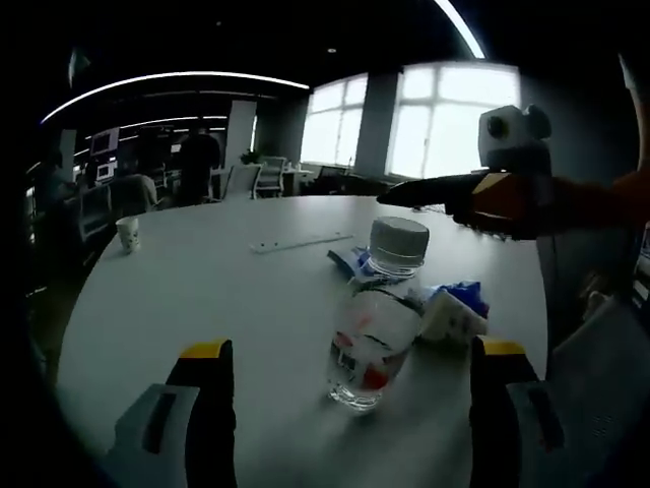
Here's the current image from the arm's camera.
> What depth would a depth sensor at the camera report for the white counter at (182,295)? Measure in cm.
26.7
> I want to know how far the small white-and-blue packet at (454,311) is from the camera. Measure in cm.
22.9
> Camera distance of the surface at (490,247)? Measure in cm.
76.4
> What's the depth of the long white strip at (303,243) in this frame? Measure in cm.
53.1
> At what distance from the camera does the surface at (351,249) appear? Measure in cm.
49.6
